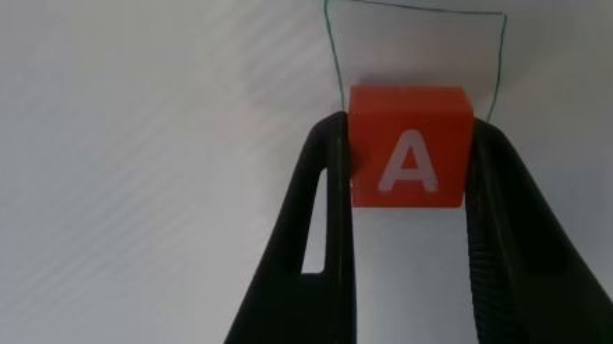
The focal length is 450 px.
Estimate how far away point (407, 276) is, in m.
0.170
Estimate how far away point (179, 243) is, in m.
0.161
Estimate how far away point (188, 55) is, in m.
0.126
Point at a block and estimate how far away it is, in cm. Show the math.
Position in the image: (408, 121)
Edges: (350, 146), (470, 146)
Span in pixels = 470 - 350 = 120 px
Actual span ~ 2.9 cm
Depth = focal length * actual span / span in pixels = 450 * 2.9 / 120 = 10.9 cm
